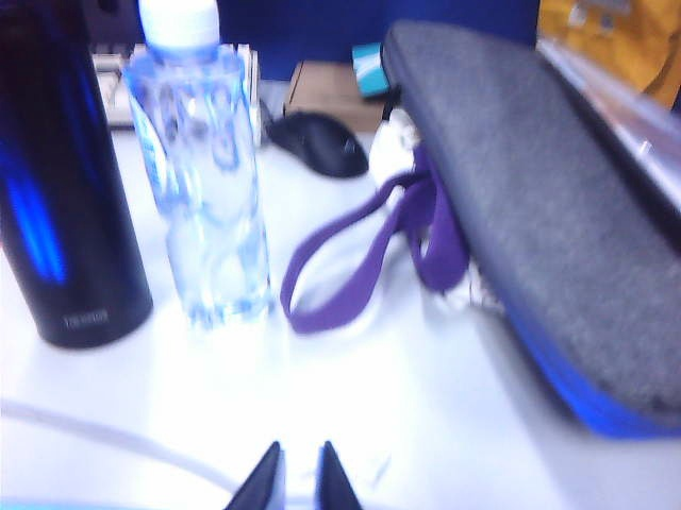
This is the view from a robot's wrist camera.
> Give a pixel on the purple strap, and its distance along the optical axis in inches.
(351, 244), 15 in
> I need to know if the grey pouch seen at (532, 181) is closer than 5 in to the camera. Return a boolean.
False
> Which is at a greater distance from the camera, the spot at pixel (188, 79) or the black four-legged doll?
This photo doesn't show any black four-legged doll.
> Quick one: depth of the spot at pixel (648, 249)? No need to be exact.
Roughly 10 in from the viewpoint.
